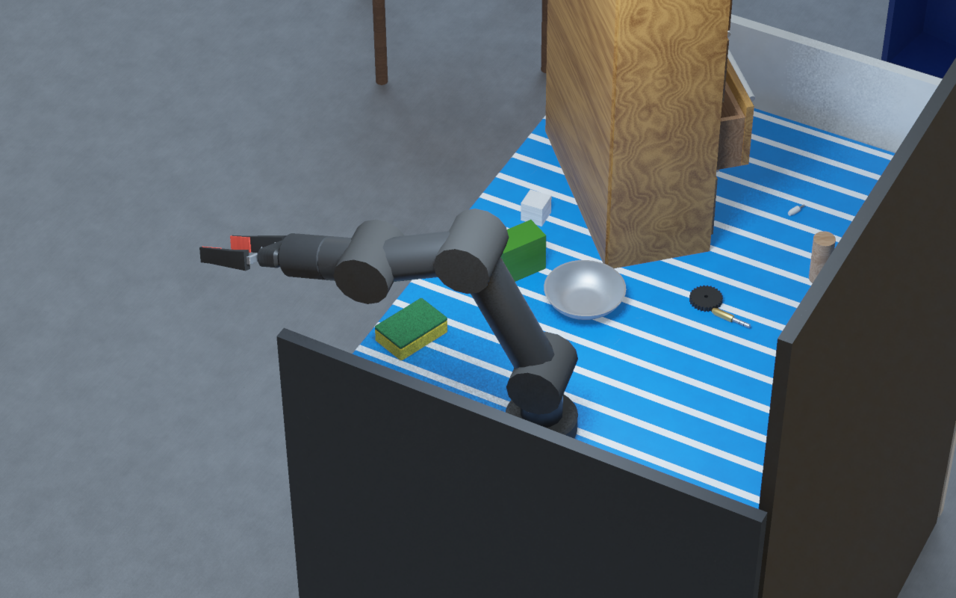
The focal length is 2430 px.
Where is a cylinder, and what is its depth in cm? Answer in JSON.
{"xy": [821, 252], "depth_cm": 377.1}
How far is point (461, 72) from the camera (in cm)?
557.5
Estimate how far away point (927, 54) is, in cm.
559.3
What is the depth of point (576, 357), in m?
3.529
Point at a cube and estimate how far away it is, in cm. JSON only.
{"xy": [535, 207], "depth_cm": 390.1}
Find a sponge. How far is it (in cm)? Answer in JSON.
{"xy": [411, 329], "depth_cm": 370.7}
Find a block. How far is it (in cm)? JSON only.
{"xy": [525, 250], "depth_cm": 379.7}
